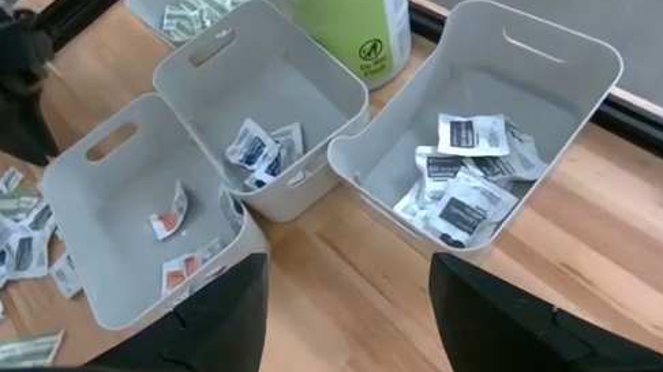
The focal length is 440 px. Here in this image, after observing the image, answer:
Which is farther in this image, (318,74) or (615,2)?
(615,2)

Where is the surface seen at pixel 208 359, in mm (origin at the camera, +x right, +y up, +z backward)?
(-18, -25, -62)

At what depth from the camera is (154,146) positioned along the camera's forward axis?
45.6 cm

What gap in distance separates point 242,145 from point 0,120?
9.58 inches

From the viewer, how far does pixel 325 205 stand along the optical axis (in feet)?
1.341

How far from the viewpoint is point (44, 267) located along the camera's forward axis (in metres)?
0.444

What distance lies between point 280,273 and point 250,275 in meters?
0.306

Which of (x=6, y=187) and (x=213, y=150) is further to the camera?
(x=6, y=187)

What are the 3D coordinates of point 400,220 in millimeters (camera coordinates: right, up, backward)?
(48, -24, -311)

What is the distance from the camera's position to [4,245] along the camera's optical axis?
465 millimetres

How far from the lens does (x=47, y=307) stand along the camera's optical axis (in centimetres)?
42.5

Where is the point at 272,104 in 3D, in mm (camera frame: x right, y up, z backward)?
(-64, 88, -474)

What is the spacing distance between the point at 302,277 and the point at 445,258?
11.56 inches

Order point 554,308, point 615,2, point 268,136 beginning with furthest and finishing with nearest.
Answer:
point 615,2
point 268,136
point 554,308

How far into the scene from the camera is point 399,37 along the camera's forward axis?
41.7 centimetres

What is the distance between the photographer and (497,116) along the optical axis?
39.3cm

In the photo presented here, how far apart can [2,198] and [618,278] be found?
62.6 cm

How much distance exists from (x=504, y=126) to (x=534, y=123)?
30mm

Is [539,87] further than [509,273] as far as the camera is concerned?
Yes

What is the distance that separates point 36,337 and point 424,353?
0.368m

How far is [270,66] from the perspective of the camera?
1.626 ft

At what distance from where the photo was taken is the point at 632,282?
32.4 cm

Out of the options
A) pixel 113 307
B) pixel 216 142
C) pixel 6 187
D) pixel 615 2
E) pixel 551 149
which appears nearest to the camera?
pixel 113 307
